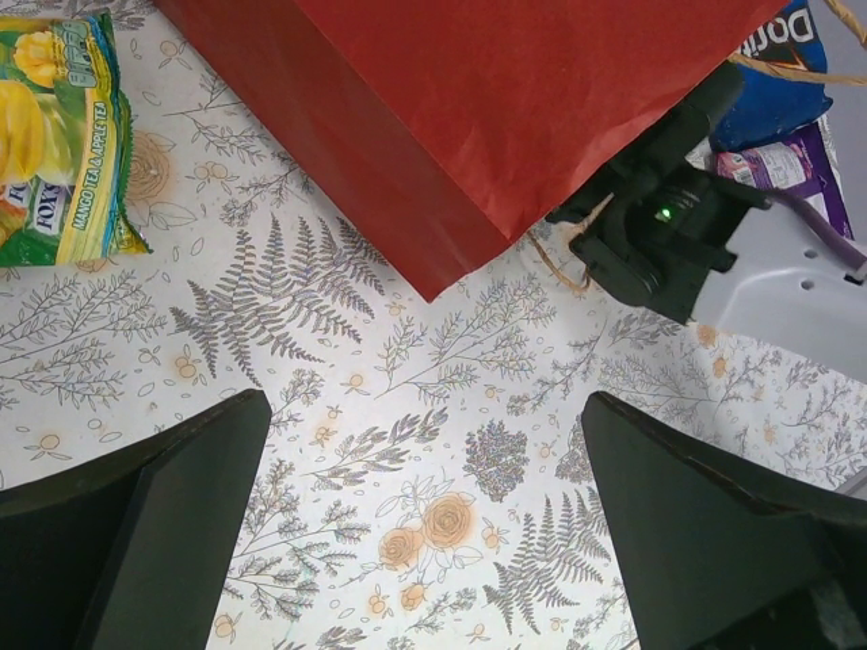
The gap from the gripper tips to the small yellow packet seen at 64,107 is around 25.9 cm.
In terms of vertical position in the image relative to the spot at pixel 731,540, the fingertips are further up.
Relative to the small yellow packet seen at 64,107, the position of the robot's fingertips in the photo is lower.
